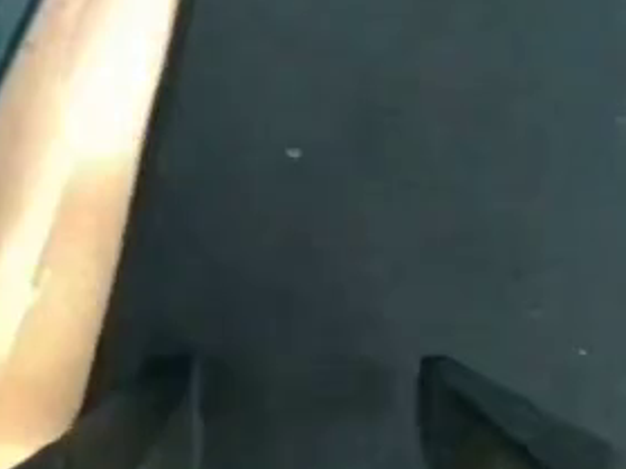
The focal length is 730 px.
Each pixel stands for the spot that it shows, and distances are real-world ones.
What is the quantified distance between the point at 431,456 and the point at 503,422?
2.0 cm

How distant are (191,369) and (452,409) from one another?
3.5 cm

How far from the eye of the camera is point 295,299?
4.27 inches

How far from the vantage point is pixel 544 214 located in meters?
0.121

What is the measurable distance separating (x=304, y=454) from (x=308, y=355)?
0.015 metres

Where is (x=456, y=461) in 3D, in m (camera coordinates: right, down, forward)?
(0.018, 0.028, 0.091)

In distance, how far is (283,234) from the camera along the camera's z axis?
108 millimetres

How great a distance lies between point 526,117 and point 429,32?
0.069 feet

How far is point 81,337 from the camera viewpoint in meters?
0.100

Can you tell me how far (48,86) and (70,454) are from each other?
0.049 m

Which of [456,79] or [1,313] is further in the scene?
[456,79]

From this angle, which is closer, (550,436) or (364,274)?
(550,436)

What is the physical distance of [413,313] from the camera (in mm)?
115

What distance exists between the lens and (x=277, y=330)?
0.108m

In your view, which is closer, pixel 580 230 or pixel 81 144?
pixel 81 144

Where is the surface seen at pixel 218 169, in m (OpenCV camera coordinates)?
(-0.014, -0.009, 0.104)

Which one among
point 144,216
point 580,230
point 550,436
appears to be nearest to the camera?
point 550,436

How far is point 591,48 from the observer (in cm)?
12.4

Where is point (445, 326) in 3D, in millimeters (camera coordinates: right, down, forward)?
(21, 15, 117)

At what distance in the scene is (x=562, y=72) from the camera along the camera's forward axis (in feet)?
0.401

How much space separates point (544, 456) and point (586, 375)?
5.6 cm

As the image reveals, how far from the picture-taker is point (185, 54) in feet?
0.336

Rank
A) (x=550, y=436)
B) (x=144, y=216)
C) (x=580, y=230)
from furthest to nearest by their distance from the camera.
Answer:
(x=580, y=230) → (x=144, y=216) → (x=550, y=436)
